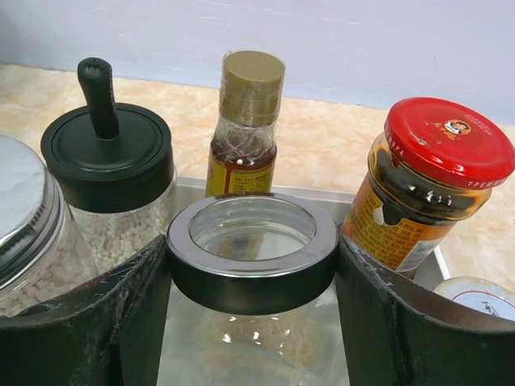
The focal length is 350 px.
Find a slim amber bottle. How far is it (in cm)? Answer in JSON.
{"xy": [253, 71], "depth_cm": 15.4}
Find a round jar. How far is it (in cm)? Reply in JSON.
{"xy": [442, 157], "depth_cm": 15.9}
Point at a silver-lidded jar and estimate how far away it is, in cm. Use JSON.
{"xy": [6, 252], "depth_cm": 8.7}
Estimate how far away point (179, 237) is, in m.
0.127
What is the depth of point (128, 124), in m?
0.182
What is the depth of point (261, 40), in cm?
40.4
